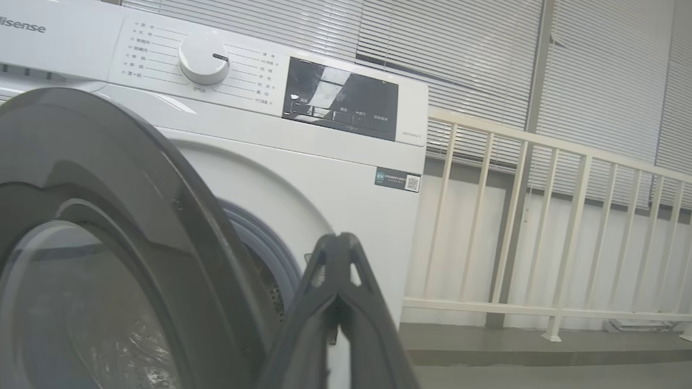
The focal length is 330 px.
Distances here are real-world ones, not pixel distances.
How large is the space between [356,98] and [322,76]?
0.050m

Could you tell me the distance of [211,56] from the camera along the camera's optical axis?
0.356 metres

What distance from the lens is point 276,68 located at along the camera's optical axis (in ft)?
1.260

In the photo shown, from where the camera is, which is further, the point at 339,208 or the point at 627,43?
the point at 627,43

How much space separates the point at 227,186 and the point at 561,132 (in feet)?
4.669

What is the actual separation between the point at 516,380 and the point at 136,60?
1.465 metres

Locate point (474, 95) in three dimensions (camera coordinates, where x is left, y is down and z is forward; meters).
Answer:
(-0.484, -0.373, 1.234)

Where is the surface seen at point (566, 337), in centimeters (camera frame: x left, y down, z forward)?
(-94.9, 61.5, 141.7)

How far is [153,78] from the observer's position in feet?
1.135

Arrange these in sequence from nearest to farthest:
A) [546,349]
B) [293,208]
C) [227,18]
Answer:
[293,208]
[227,18]
[546,349]

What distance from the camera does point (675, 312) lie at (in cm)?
149.3

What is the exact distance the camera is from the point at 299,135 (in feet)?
1.284

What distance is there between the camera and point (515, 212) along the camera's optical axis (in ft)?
4.490

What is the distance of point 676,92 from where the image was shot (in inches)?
56.64

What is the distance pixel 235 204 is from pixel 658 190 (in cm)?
178.2

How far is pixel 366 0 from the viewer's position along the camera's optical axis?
1.108 m

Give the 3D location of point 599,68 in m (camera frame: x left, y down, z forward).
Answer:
(-1.060, -0.526, 1.334)

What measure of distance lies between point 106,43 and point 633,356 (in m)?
1.979

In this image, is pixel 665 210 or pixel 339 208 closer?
pixel 339 208

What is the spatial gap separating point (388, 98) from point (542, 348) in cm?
141.2

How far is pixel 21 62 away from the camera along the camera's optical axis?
0.312m

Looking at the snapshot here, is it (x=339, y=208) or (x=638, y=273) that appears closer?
(x=339, y=208)

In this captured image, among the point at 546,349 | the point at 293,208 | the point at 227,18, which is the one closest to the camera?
the point at 293,208
